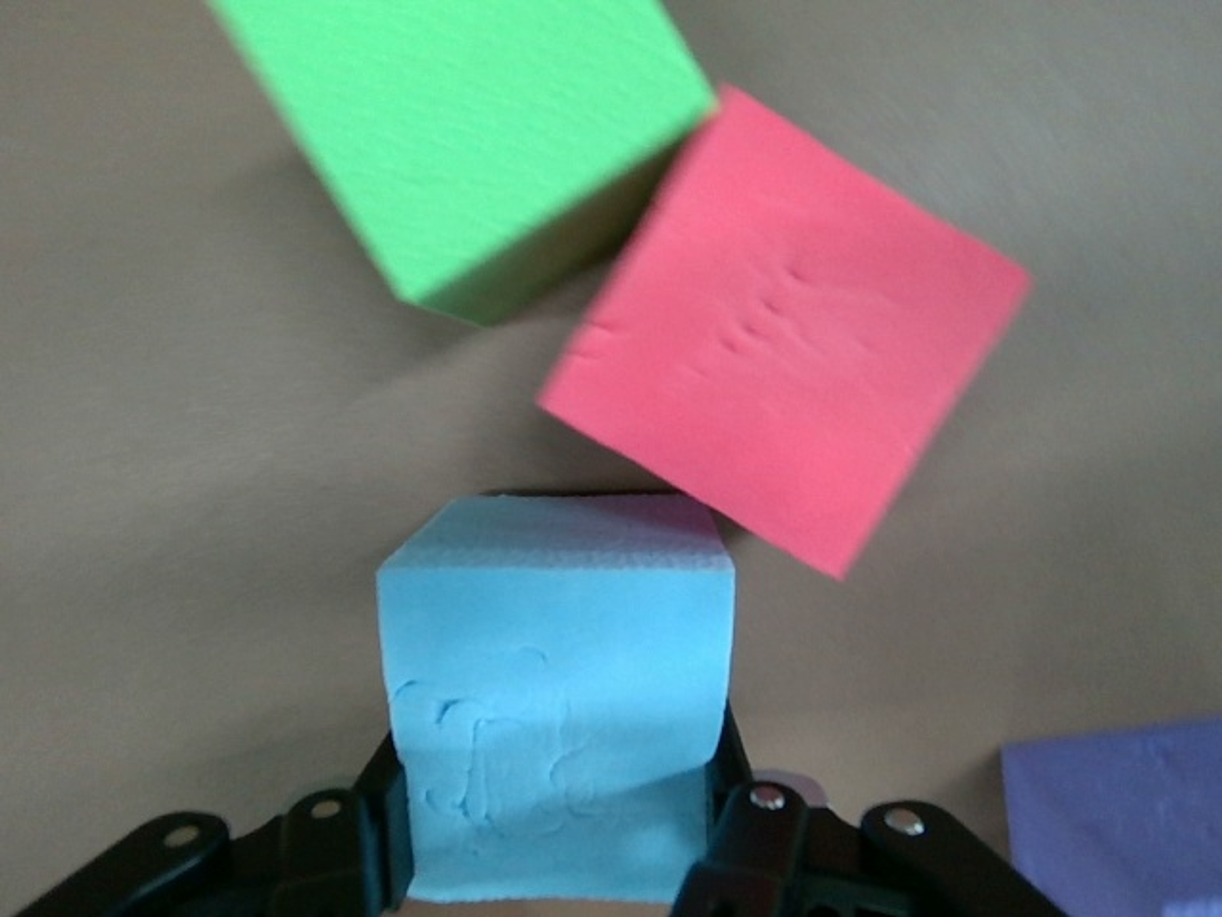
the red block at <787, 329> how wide 60mm
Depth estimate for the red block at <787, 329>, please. 124mm
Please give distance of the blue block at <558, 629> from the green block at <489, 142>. 80mm
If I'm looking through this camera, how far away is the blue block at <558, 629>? 120mm
